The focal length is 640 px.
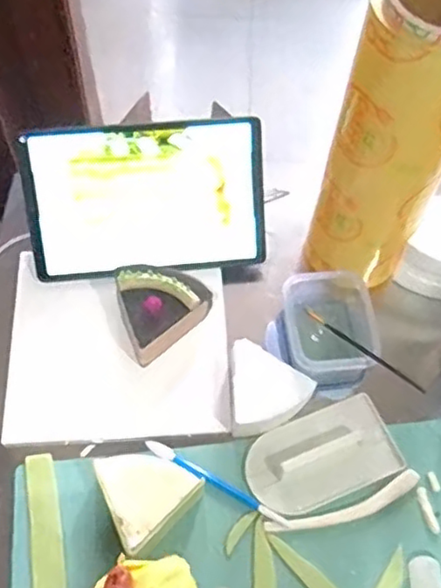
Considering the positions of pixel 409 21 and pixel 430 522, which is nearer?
pixel 409 21

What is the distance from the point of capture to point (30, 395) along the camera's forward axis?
1.972ft

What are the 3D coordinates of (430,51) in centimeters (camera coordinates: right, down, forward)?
(14.1, -16.2, 43.5)

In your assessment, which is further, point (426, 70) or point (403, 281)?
point (403, 281)

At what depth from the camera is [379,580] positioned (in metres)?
0.533

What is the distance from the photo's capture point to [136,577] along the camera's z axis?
0.387 meters

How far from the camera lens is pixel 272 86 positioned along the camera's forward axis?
6.851 feet

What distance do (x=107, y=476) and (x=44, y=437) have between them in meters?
0.089

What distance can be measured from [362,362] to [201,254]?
19.8cm

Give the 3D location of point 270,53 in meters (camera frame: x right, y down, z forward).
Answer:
(0.157, -0.754, 2.052)

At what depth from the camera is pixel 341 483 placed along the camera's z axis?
1.874 feet

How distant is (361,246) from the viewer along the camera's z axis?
0.623 meters

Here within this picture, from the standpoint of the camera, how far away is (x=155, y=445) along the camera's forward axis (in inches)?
23.09

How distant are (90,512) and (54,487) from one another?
0.135 feet

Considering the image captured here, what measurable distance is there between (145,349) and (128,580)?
25.0 cm

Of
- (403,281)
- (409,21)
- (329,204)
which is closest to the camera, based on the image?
(409,21)

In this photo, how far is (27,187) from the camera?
635mm

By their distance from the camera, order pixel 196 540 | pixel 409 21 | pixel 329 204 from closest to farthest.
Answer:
pixel 409 21 → pixel 196 540 → pixel 329 204

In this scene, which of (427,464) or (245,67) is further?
(245,67)

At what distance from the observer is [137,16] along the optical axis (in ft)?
6.924

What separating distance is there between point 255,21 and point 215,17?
131mm

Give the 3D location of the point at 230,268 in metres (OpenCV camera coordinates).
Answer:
(0.011, -0.027, 0.694)

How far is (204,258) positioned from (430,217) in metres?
0.229
